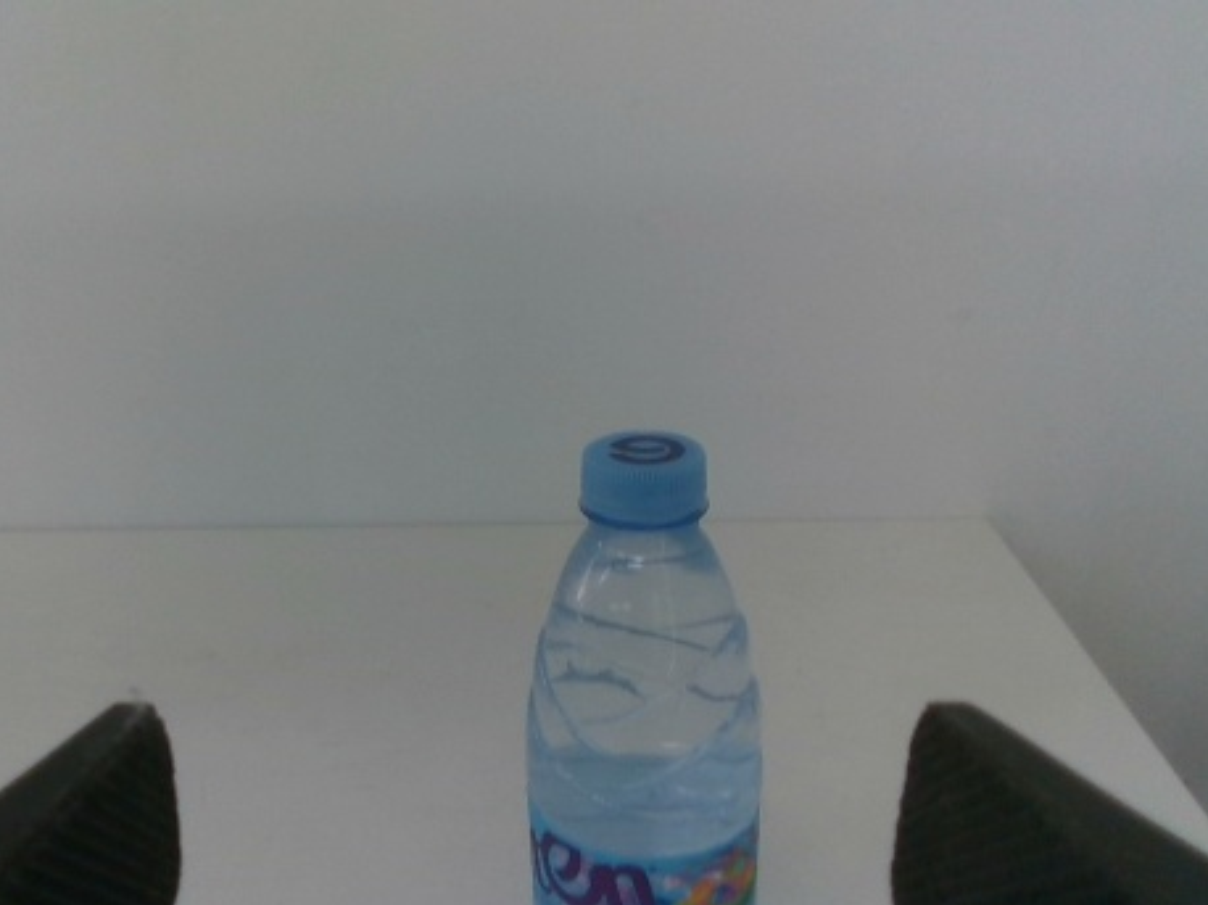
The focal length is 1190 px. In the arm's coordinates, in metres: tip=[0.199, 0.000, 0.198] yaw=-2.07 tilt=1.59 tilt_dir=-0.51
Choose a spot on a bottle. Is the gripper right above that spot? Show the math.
Bottle: at (647, 700)
Where the gripper would land: below the picture
Offset right in the picture ≈ 0.034 m
Offset up in the picture ≈ 0.168 m
Picture right, in the arm's axes = (cos(yaw), sin(yaw)) = (cos(-2.07), sin(-2.07)) = (-0.479, -0.878)
Picture up, in the arm's axes = (-sin(yaw), cos(yaw)) = (0.878, -0.479)
Move = offset right × picture right + offset up × picture up = 0.034 × (-0.479, -0.878) + 0.168 × (0.878, -0.479) = (0.131, -0.110) m
Goal = tip + move = (0.199, 0.000) + (0.131, -0.110) = (0.330, -0.110) m
Distance to move = √(0.131² + (-0.110)²) = 0.171 m
Lined up (within 0.02 m)? 0.171 ≥ 0.02, so no
